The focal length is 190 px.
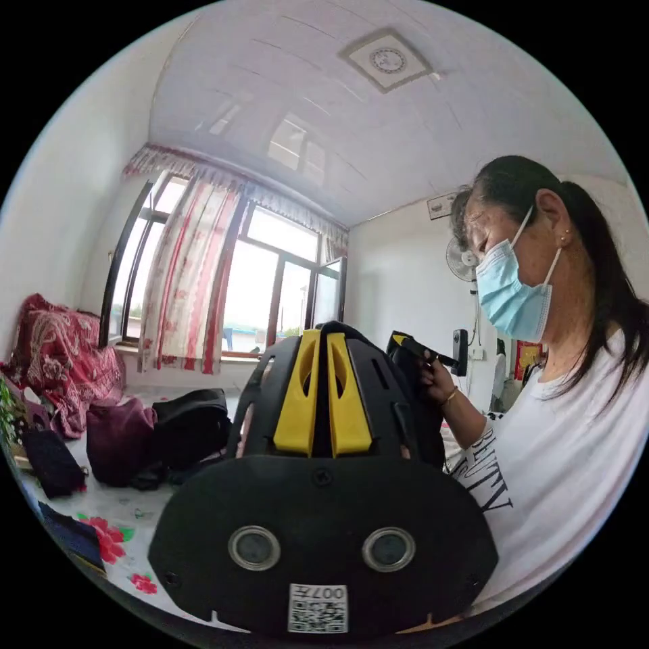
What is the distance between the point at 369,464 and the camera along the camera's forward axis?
1.97 inches

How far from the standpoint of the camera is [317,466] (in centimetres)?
4.9
